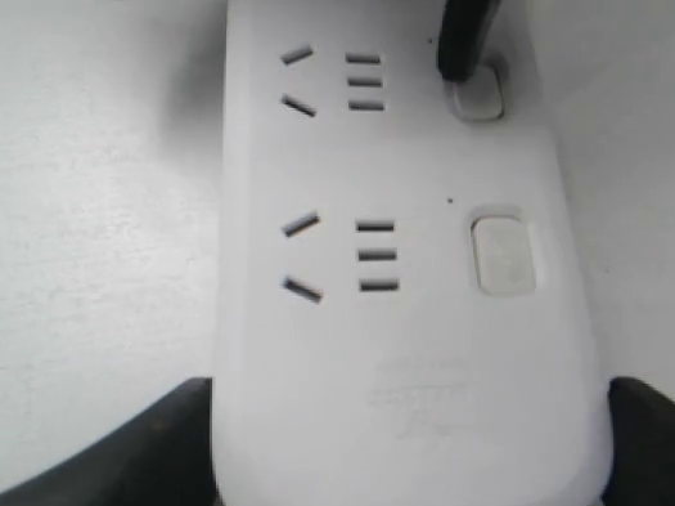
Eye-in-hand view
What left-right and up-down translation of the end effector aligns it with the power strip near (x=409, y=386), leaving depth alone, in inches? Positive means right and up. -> (-0.1, 0.5)
